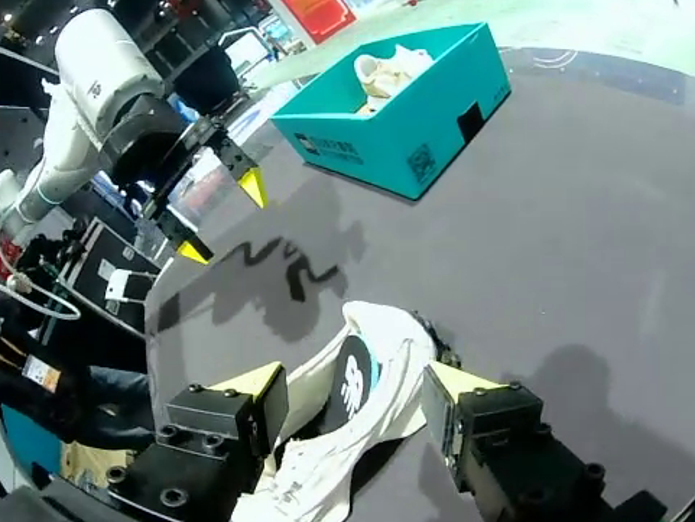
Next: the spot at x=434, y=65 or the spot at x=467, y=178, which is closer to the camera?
The spot at x=434, y=65.
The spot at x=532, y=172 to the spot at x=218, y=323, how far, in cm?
54.6 centimeters.
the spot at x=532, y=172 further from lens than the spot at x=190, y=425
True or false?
True.
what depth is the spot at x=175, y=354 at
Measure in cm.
54.1 centimeters.
